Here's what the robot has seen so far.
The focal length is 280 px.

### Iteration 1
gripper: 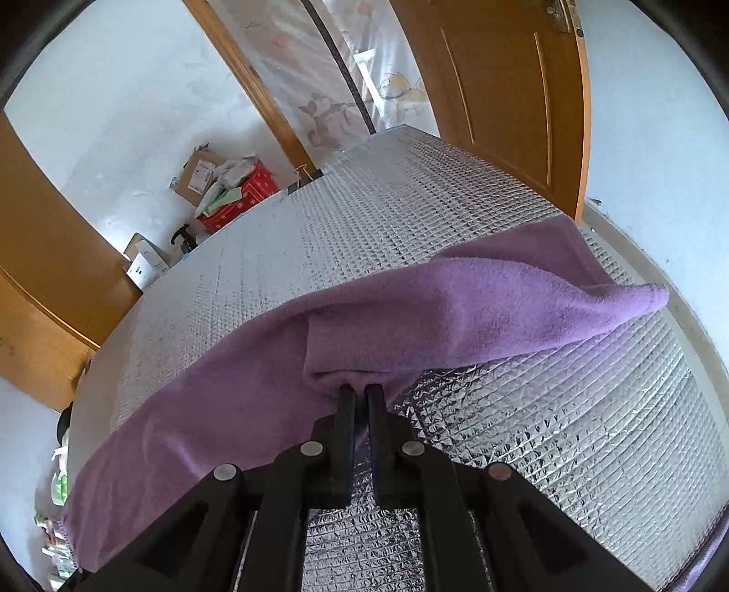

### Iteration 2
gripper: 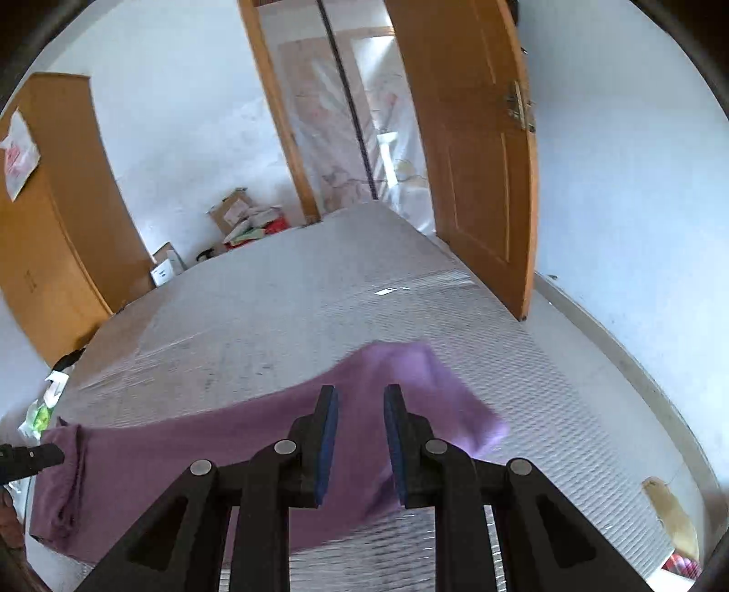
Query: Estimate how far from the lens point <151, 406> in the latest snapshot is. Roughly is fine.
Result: 264 mm from the camera.
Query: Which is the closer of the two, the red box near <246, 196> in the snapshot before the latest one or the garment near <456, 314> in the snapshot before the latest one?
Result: The garment, by the look of it.
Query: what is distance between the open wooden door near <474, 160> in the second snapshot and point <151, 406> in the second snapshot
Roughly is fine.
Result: Approximately 1388 mm.
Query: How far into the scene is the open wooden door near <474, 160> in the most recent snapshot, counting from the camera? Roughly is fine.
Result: About 1051 mm from the camera.
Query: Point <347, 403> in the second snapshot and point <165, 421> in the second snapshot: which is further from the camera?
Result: The more distant is point <165, 421> in the second snapshot.
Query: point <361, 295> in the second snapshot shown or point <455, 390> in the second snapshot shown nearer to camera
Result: Point <455, 390> in the second snapshot shown.
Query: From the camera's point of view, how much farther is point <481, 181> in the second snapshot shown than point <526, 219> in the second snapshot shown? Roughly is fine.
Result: 206 mm farther.
